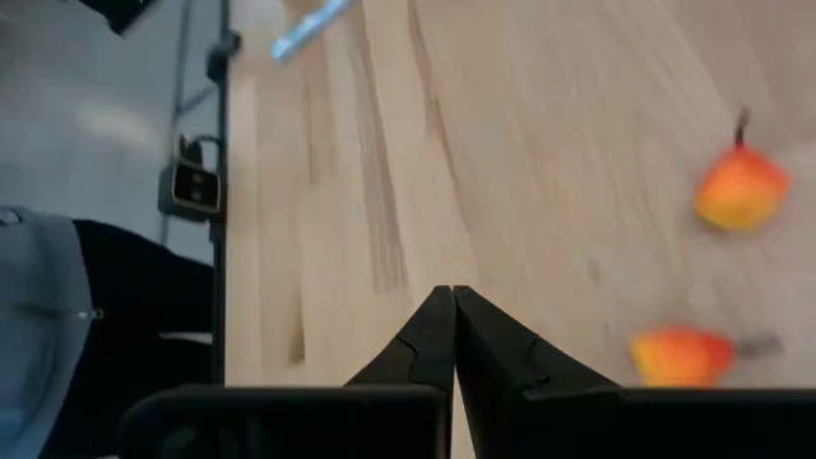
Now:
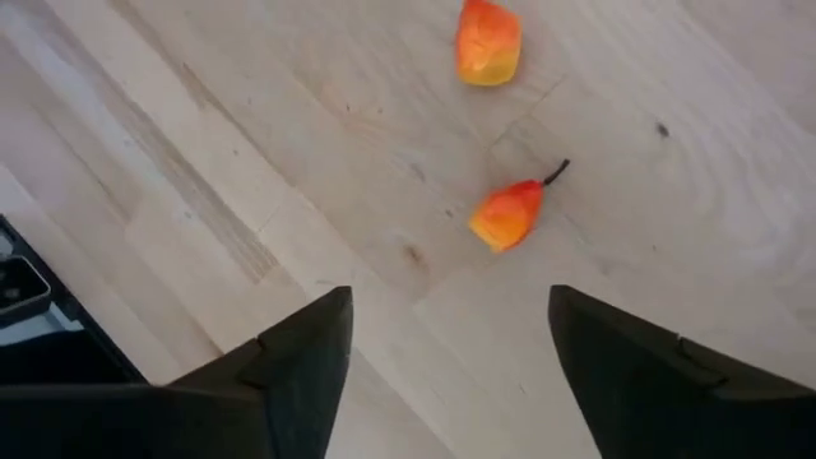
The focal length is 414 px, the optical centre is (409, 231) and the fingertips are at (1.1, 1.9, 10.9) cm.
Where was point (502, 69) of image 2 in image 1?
[747, 216]
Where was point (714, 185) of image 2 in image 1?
out of view
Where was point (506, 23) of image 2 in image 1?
[776, 177]
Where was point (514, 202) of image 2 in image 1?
[698, 347]
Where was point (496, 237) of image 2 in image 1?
[661, 368]
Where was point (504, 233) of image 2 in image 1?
[673, 369]
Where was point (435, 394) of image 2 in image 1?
out of view
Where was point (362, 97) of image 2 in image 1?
[575, 183]
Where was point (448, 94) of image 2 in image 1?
[666, 219]
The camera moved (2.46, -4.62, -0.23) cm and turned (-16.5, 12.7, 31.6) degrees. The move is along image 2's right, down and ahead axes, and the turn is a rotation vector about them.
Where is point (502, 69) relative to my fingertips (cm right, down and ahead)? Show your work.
In image 1: (747, 216)
Lens distortion: small
Without the rotation = (747, 216) rotated by (16.5, -12.7, -31.6) degrees = (561, -43)
Disparity in y = -43 - 69 = -112 px
Pixels from centre = -43 - 231 = -274 px
Depth = (focal length · move down - pixels from centre · move ahead) / disparity = (414 · (-4.62) - (-274) · (-0.23)) / (-112) = (-1912.68 - 63.02) / (-112) = -1975.7 / (-112) = 17.6 cm
Right of the camera = (x - centre x) · depth / focal length = (502 - 409) · 17.6 / 414 = 4.0 cm
Down from the camera = (y - centre y) · depth / focal length = (69 - 231) · 17.6 / 414 = -6.9 cm
Offset = (right, down, depth) - fingertips = (4.0, -6.9, 17.6) - (1.1, 1.9, 10.9) = (2.9, -8.8, 6.7) cm
Is that point where the fingertips would close? no
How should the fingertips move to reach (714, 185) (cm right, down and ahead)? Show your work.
In image 1: out of view, so can't triangulate
Estimated depth ≈ 17.0 cm
Right of the camera ≈ 12.7 cm
Down from the camera ≈ -1.9 cm
Offset = (right, down, depth) - fingertips = (12.7, -1.9, 17.0) - (1.1, 1.9, 10.9) = (11.6, -3.8, 6.1) cm
Is that point where the fingertips would close? no
